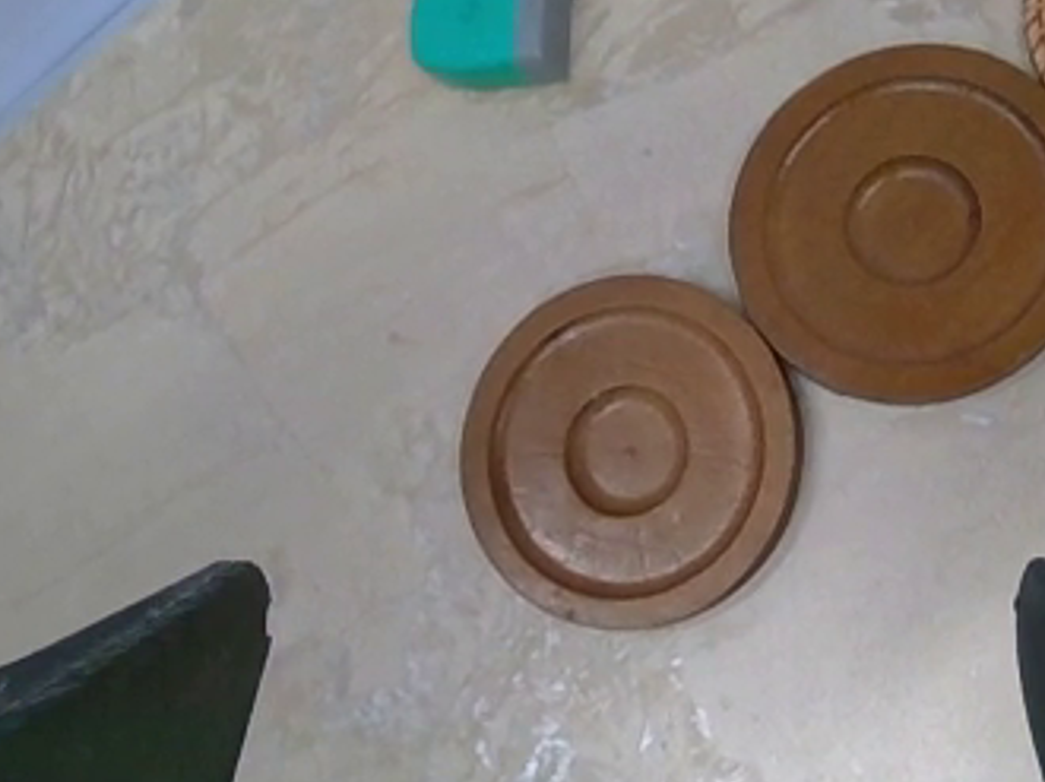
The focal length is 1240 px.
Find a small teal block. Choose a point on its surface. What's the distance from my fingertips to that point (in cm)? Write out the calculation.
Where the fingertips would meet: at (637, 588), depth ≈ 14.8 cm
Small teal block: at (492, 20), depth ≈ 40.8 cm
Forward = object depth - fingertip depth = 40.8 - 14.8 = 26.0 cm
Right of the fingertips ≈ -6.3 cm
Down from the fingertips ≈ -14.5 cm
Total distance = sqrt(forward^2 + right^2 + down^2) = sqrt(26.0^2 + (-6.3)^2 + (-14.5)^2) = 30.4 cm
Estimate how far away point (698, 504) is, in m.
0.370
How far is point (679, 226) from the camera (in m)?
0.398
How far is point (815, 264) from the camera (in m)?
0.373
